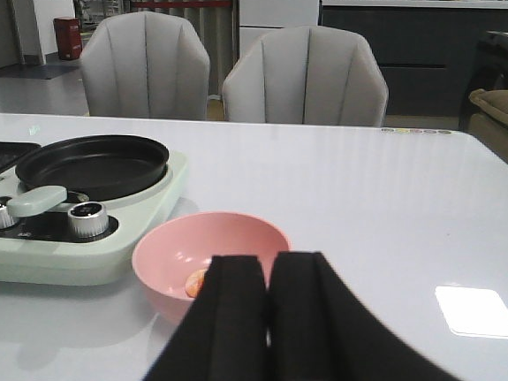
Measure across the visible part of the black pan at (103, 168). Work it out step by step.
Real size ≈ 16.1 cm
Edges: (16, 167), (166, 167)
Size in the image = 166 - 16 = 150 px
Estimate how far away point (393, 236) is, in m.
0.507
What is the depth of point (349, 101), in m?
1.273
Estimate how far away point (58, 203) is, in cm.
39.2
